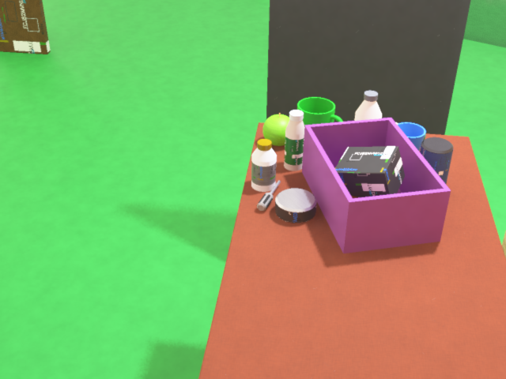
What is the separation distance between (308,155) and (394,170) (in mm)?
208

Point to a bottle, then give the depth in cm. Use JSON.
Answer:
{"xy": [294, 141], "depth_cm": 151.0}

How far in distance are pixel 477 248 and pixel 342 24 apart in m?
0.859

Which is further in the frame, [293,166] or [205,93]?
[205,93]

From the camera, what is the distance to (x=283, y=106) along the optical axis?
6.863ft

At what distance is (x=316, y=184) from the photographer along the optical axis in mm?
1439

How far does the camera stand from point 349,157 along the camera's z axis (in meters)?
1.383

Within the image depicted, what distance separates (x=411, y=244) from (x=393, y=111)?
814 millimetres

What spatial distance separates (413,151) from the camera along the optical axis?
1.396m

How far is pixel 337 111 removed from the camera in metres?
2.081

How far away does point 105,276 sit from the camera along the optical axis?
2.501 m

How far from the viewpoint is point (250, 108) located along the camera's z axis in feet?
11.973

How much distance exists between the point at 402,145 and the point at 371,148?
10.0 centimetres

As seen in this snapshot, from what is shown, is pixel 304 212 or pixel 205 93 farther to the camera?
pixel 205 93

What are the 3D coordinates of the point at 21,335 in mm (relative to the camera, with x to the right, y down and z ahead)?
(-765, 482, 2252)

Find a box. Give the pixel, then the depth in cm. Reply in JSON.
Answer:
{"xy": [371, 170], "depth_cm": 131.9}

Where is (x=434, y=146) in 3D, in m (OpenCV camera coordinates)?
(0.375, -0.089, 1.409)

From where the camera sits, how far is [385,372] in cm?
106.2

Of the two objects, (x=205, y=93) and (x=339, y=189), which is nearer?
(x=339, y=189)
